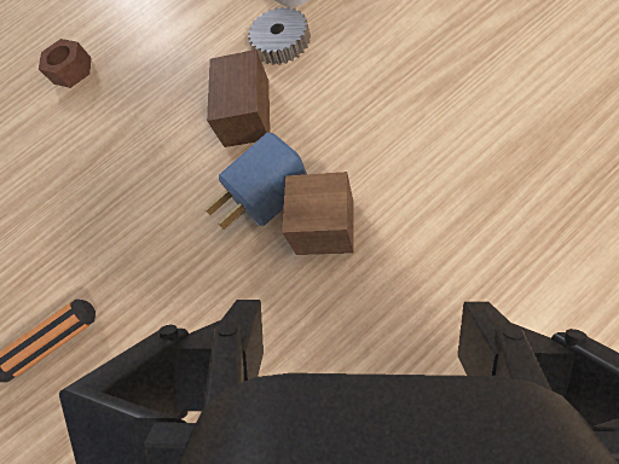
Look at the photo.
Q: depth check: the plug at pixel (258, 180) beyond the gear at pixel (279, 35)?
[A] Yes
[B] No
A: [B] No
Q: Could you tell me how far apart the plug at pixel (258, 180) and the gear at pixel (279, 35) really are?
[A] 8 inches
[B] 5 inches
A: [B] 5 inches
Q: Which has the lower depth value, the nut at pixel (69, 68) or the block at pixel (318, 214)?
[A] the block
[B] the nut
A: [A] the block
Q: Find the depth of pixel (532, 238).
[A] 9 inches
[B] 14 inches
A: [A] 9 inches
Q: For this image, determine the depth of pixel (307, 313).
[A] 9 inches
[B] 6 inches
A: [A] 9 inches
